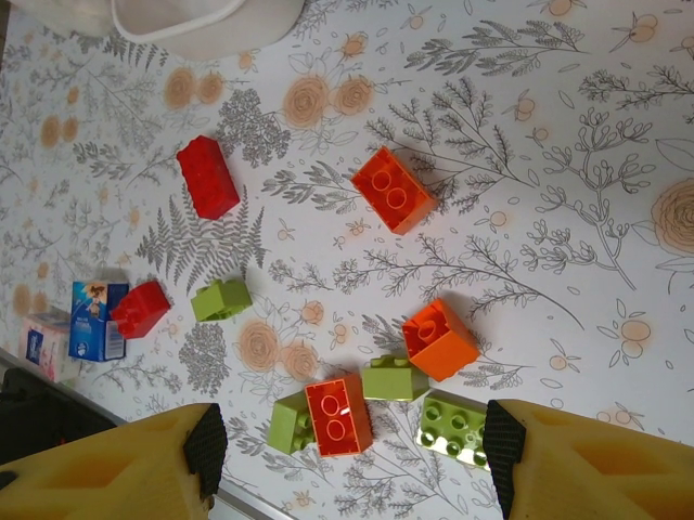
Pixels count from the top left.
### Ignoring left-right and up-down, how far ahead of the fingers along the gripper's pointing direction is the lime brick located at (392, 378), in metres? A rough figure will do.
0.13

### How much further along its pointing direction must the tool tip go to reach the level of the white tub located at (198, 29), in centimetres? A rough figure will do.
28

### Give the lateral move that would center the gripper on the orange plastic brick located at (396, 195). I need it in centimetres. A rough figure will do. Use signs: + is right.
+3

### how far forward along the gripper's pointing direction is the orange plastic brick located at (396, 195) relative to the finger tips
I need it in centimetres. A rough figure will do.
19

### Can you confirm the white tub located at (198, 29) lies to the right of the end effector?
no

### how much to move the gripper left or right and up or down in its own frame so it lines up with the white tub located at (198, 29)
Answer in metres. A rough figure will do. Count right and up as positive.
-0.11, +0.09

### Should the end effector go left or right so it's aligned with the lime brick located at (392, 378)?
right

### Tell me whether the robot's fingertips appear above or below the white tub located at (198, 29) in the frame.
below

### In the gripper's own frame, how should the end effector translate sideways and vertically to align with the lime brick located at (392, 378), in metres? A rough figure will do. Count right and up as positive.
+0.02, -0.10

